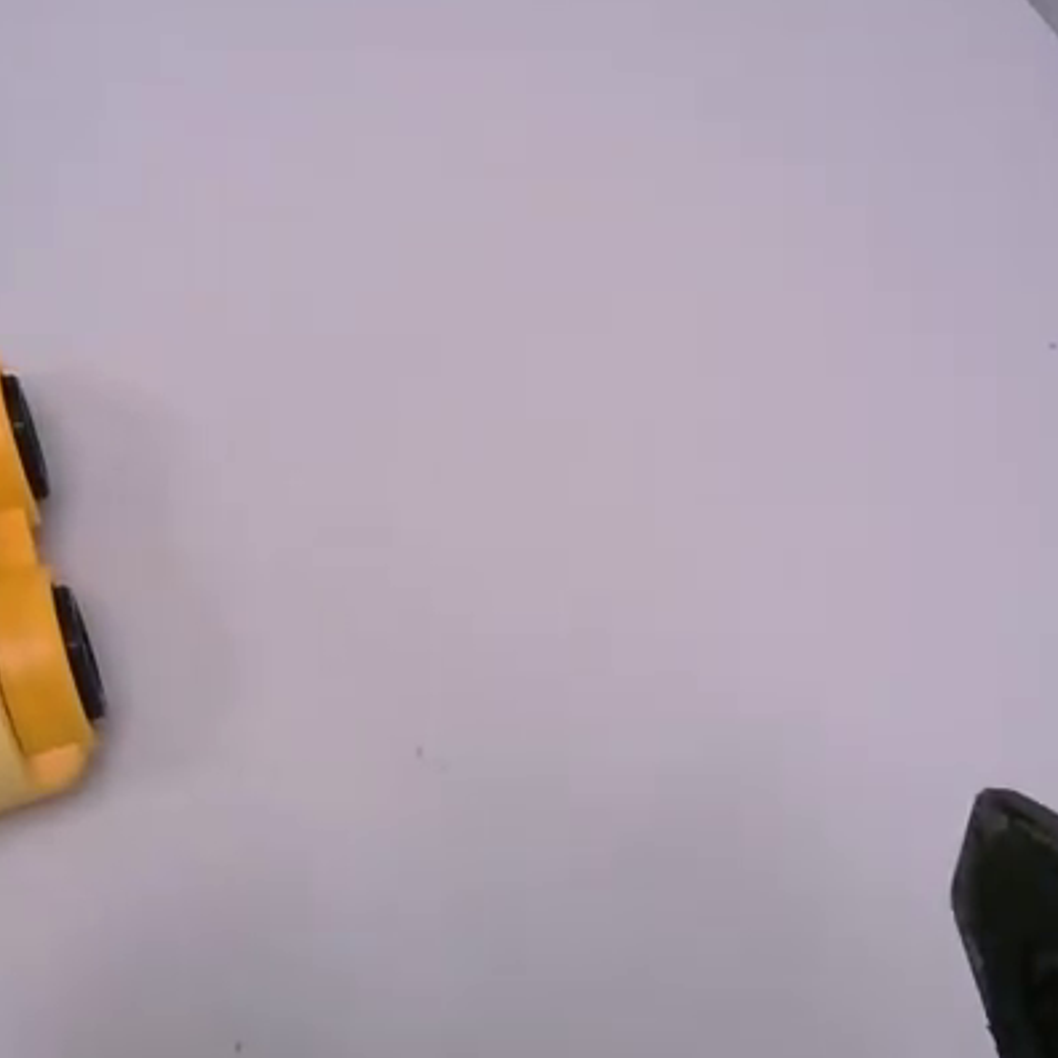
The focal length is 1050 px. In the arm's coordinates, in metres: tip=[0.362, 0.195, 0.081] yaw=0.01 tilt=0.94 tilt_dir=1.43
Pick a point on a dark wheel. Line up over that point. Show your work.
Dark wheel: at (86, 677)
Where the gripper would land: (335, 938)
Error right in the image ≈ -0.049 m
Error up in the image ≈ 0.041 m
Image right, in the arm's axes = (cos(yaw), sin(yaw)) = (cos(0.01), sin(0.01)) = (1.000, 0.010)
Image up, in the arm's axes = (-sin(yaw), cos(yaw)) = (-0.010, 1.000)
Move = error right · image right + error up · image up = -0.049 · (1.000, 0.010) + 0.041 · (-0.010, 1.000) = (-0.049, 0.041) m
Goal = tip + move = (0.362, 0.195) + (-0.049, 0.041) = (0.313, 0.236) m
Length of the move = √((-0.049)² + 0.041²) = 0.064 m
Lined up before moving (within 0.02 m)? 0.064 ≥ 0.02, so no
